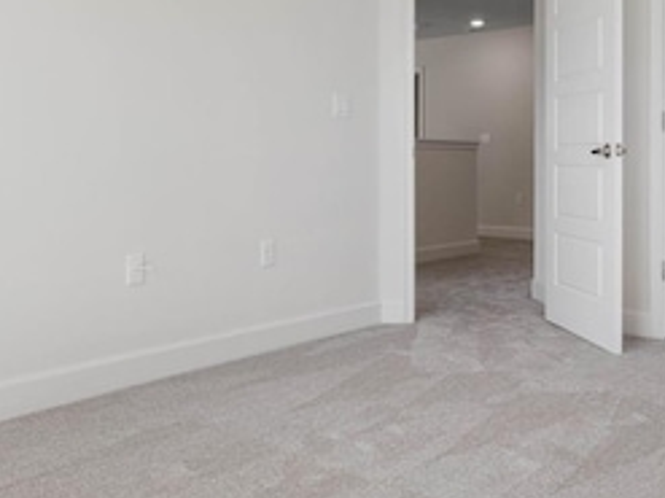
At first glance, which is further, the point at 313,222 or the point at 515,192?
the point at 515,192

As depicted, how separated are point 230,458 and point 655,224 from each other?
2631 mm

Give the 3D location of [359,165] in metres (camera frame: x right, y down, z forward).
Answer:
(0.15, -0.47, 4.23)

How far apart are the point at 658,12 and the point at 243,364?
8.88ft

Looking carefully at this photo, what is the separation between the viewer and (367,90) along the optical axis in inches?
167

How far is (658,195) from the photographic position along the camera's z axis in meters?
3.97

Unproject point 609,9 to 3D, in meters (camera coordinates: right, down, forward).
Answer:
(1.34, -1.16, 3.62)

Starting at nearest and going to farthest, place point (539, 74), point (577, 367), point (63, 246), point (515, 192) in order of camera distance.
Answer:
point (63, 246) → point (577, 367) → point (539, 74) → point (515, 192)

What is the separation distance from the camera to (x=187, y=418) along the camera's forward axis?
2803 millimetres

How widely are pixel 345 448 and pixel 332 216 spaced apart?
1.77 metres

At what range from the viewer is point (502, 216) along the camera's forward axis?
31.6 ft

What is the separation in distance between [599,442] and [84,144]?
2103 mm

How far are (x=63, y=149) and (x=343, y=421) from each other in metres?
1.43

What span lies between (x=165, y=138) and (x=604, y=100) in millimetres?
2113

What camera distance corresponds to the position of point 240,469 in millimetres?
2342

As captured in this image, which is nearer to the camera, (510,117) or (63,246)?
(63,246)

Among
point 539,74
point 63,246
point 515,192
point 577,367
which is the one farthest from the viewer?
point 515,192

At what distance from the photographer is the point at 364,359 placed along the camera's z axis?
362 cm

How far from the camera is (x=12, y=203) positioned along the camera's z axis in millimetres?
2766

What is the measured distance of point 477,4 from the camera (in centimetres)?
800

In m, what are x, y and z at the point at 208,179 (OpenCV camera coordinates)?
(-0.55, -0.32, 3.46)

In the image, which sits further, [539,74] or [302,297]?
[539,74]

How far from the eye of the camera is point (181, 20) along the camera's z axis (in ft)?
10.7
